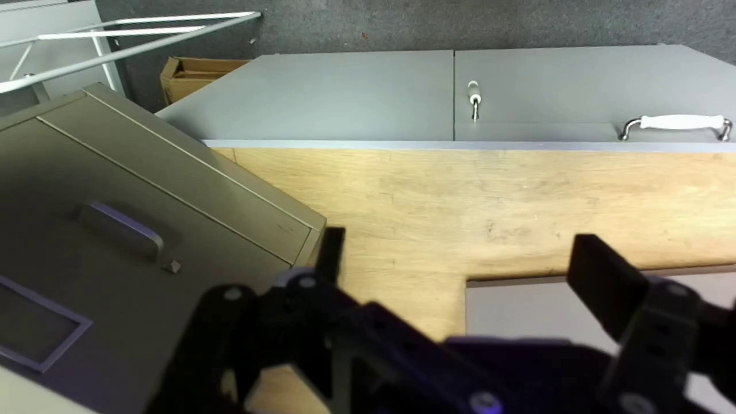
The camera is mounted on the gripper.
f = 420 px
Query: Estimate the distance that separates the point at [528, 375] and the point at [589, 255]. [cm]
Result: 7.9
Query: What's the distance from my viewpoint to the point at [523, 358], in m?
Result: 0.094
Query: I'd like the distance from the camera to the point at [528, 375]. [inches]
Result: 3.4
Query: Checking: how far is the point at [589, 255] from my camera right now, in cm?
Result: 15.0
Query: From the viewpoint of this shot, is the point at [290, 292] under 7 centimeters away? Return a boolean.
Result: False
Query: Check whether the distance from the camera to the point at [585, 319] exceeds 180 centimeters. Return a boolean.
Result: False
